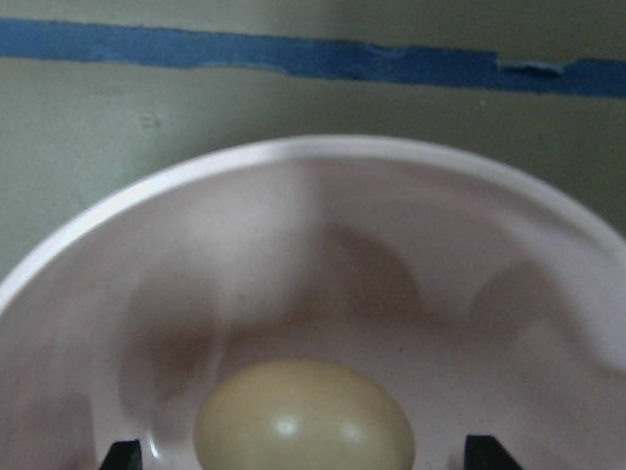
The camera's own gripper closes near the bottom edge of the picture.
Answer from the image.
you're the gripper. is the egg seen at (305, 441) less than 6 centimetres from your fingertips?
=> yes
